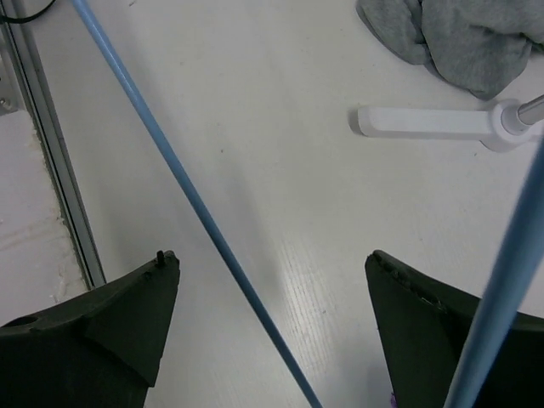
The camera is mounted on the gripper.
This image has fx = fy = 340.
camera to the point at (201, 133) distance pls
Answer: The depth is 370mm.
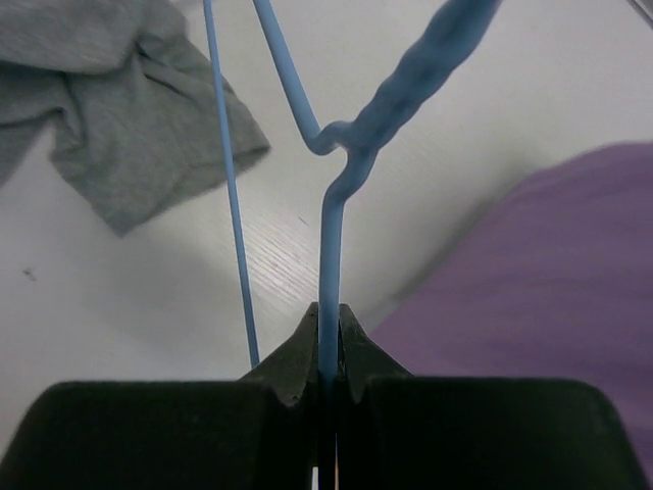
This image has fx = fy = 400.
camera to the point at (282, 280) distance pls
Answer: The depth is 333mm.
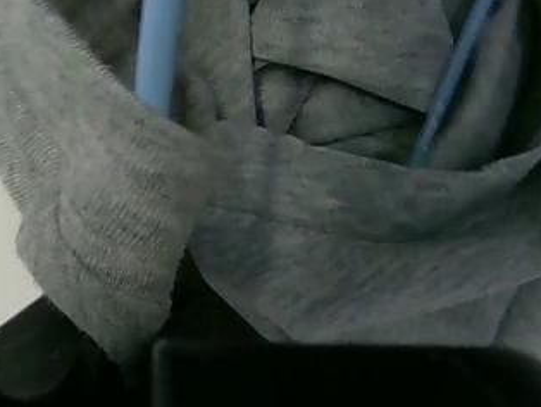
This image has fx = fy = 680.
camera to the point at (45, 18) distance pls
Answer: The depth is 92mm.
